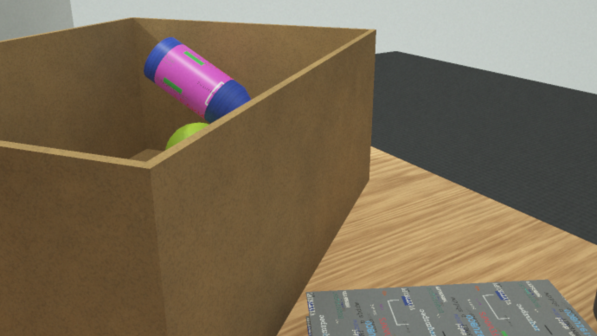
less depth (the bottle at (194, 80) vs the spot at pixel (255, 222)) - The spot at pixel (255, 222)
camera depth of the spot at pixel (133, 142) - 0.676 metres
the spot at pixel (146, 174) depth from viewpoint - 0.206 metres
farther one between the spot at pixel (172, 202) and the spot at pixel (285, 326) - The spot at pixel (285, 326)
